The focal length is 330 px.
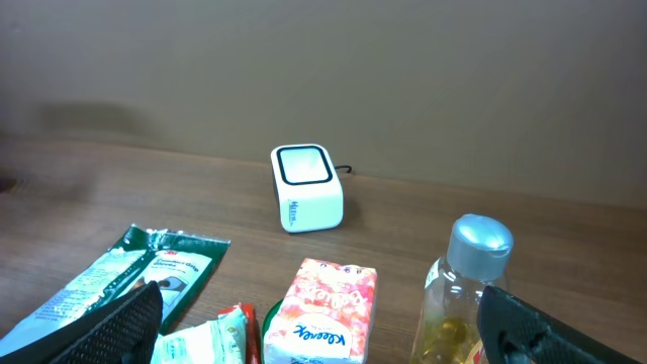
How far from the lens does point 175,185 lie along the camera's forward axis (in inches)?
22.82

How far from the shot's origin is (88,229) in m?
0.450

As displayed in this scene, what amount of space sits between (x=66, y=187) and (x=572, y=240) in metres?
0.805

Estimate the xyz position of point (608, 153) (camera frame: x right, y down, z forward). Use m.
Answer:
(0.462, -0.045, 0.521)

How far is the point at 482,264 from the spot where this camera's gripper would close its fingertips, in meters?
0.115

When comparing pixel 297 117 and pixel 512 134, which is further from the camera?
pixel 297 117

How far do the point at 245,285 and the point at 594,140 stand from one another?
0.573m

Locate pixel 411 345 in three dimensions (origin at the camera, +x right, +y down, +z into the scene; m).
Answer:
(0.083, 0.150, 0.297)

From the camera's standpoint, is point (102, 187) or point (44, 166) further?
point (44, 166)

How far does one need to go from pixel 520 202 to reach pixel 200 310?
1.701ft

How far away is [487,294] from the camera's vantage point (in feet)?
0.297

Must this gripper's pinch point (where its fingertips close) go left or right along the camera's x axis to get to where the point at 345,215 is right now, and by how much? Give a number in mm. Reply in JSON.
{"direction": "right", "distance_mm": 38}

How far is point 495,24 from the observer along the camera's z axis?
1.594ft

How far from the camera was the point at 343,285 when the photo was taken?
0.207 meters

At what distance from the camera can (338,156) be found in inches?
25.13

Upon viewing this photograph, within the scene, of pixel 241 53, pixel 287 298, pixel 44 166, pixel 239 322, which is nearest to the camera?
pixel 287 298

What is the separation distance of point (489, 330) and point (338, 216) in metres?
0.373

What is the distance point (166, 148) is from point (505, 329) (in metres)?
0.766

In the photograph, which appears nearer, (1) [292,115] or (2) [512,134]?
(2) [512,134]

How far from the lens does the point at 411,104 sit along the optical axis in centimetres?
56.4

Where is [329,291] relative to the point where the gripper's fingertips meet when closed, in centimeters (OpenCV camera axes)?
(0.5, 3.3, 10.6)

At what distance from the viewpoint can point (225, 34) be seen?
591 mm

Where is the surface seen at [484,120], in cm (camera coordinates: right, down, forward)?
(27.5, -10.1, 54.7)

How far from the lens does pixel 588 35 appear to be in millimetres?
464

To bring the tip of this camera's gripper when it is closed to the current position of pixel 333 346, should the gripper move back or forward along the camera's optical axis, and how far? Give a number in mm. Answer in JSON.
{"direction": "forward", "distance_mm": 71}

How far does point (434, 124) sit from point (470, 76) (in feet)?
0.310

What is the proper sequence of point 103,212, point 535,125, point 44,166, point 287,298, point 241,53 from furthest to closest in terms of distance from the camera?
point 44,166 → point 241,53 → point 535,125 → point 103,212 → point 287,298
